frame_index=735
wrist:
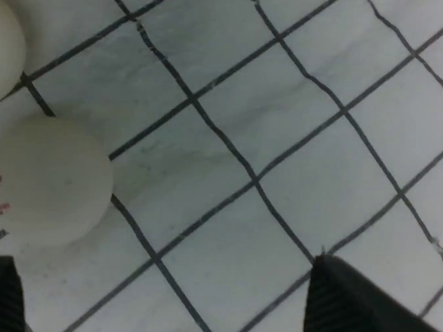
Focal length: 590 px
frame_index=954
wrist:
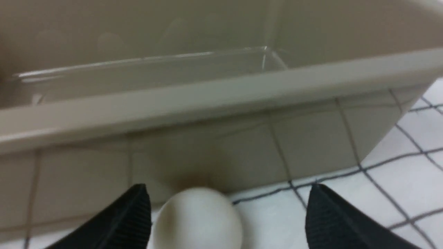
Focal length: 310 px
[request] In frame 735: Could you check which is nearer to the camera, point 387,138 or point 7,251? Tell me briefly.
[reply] That would be point 7,251.
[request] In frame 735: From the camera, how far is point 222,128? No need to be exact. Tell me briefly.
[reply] Maybe 227 millimeters.
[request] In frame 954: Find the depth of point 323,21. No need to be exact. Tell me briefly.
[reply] Roughly 227 millimeters.
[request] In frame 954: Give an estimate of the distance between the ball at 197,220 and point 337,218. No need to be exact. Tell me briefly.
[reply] I get 61 millimeters.
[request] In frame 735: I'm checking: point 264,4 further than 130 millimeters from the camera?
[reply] Yes
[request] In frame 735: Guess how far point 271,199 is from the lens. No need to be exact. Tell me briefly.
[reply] 228 millimeters from the camera.
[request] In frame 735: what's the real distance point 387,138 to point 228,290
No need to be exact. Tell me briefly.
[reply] approx 93 millimeters
